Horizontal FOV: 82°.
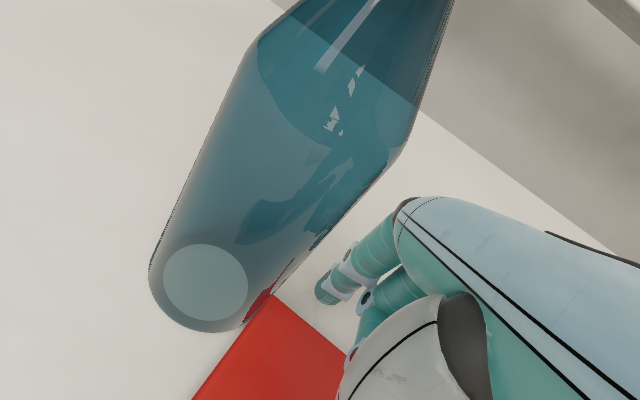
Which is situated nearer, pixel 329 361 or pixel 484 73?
pixel 329 361

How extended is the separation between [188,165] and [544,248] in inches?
9.44

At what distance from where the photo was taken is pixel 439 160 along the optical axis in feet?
1.792

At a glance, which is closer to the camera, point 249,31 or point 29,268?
point 29,268

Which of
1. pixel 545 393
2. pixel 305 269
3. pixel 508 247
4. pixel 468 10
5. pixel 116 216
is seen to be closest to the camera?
pixel 545 393

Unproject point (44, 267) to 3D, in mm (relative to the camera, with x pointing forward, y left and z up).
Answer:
(174, 131, -32)

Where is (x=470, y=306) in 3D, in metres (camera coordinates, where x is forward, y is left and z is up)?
(0.083, -0.034, -0.024)

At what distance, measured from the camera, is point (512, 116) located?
1.391m

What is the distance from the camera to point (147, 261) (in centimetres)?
20.3

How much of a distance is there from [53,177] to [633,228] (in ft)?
6.484

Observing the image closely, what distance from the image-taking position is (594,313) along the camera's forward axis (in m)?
0.061

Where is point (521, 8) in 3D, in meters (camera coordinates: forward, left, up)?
(1.197, -0.659, 0.626)

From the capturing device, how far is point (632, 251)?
1590 mm

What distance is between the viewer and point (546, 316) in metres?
0.065

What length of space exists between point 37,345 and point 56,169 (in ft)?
0.335

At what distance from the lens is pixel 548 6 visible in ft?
3.864

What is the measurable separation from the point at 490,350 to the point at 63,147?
0.249 meters

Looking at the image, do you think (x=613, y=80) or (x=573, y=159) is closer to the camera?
(x=613, y=80)

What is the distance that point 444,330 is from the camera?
0.269 feet

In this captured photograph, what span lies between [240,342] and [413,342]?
0.136 m

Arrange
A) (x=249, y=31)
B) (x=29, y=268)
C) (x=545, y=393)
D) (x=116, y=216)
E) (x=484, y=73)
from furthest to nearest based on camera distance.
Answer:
(x=484, y=73) → (x=249, y=31) → (x=116, y=216) → (x=29, y=268) → (x=545, y=393)

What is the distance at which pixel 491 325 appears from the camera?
0.243 feet

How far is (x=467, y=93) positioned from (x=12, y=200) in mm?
1449
